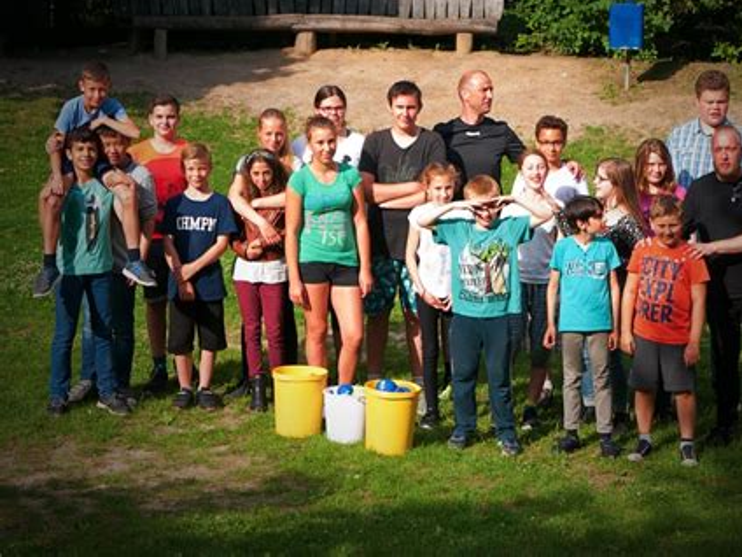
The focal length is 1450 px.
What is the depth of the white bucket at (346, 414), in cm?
828.1
